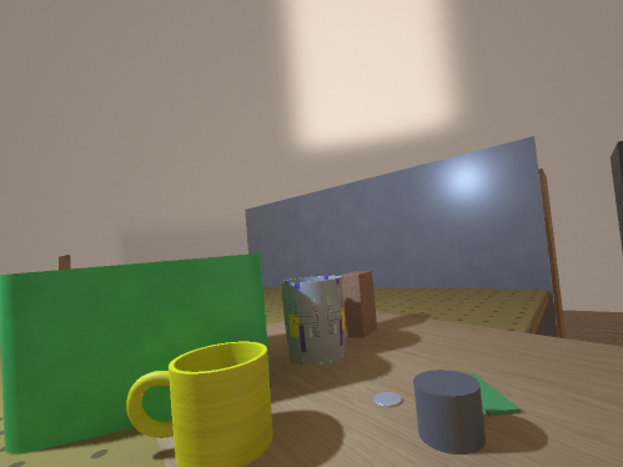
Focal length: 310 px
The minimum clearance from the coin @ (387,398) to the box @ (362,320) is 0.190 metres.
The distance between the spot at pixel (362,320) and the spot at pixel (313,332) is 0.125 metres.
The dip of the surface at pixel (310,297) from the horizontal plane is 89 deg.
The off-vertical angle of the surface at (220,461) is 2 deg.
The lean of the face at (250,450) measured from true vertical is 2 deg.
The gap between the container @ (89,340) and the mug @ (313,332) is 0.033 metres.
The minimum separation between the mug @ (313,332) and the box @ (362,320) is 0.012 metres.
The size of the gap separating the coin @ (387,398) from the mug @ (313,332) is 0.105 metres.
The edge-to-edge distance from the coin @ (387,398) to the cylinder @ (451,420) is 0.031 metres.
